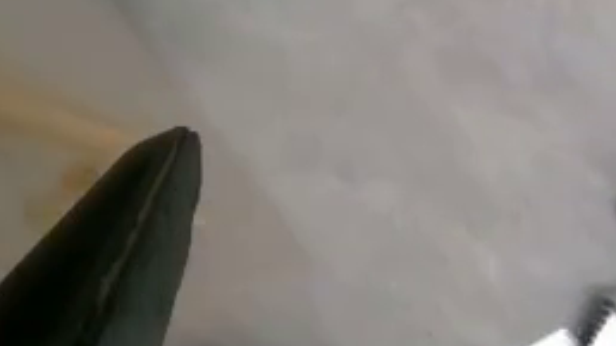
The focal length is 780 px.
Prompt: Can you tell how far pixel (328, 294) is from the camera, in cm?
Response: That's 77.0 cm.

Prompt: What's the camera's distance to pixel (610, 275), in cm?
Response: Approximately 74.6 cm.

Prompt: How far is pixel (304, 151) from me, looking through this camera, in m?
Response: About 0.776 m from the camera.

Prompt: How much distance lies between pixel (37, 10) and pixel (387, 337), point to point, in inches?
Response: Straight line: 18.2 in.

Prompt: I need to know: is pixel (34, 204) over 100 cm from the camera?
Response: No

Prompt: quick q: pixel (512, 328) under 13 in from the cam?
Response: No

